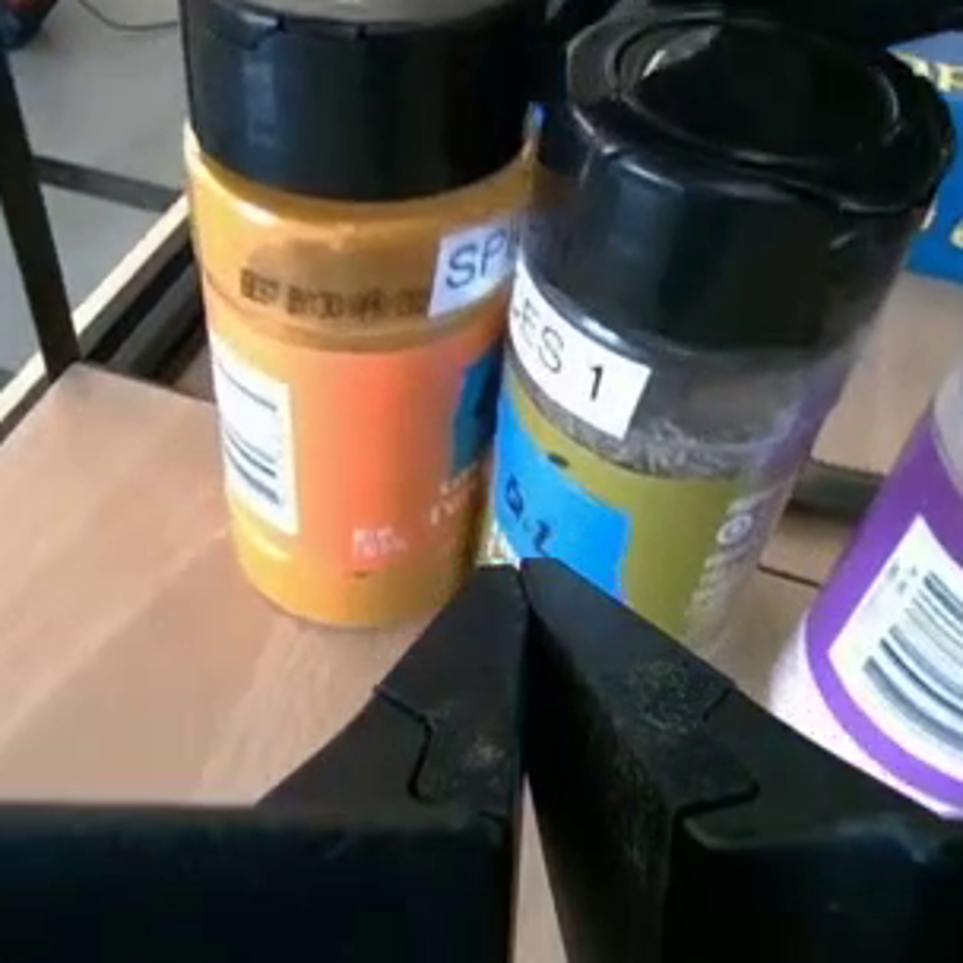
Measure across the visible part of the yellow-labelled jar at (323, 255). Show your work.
True span ~ 4.2 cm
Opposite edges: (197, 255), (511, 255)
Span in the image = 511 - 197 = 314 px
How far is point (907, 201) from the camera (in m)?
0.102
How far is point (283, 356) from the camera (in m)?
0.138
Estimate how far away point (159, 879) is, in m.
0.035
